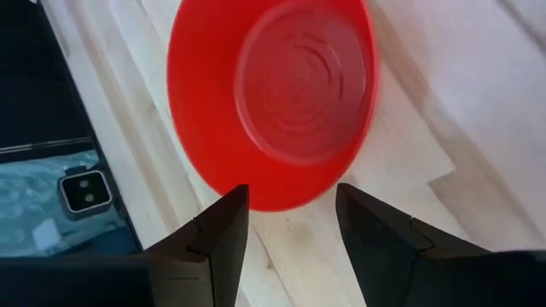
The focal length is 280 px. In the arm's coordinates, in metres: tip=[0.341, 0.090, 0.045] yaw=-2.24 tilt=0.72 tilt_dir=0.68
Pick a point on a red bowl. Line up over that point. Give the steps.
Red bowl: pixel (274, 68)
Where the gripper would land: (357, 172)
Error right in the image ≈ -0.053 m
Error up in the image ≈ 0.056 m
Image right, in the arm's axes = (cos(yaw), sin(yaw)) = (cos(-2.24), sin(-2.24)) = (-0.620, -0.784)
Image up, in the arm's axes = (-sin(yaw), cos(yaw)) = (0.784, -0.620)
Move = error right × image right + error up × image up = -0.053 × (-0.620, -0.784) + 0.056 × (0.784, -0.620) = (0.077, 0.007) m
New position = tip + move = (0.341, 0.090) + (0.077, 0.007) = (0.418, 0.097) m
Length of the move = √(0.077² + 0.007²) = 0.077 m
Lined up to begin with (within 0.02 m)? 0.077 ≥ 0.02, so no
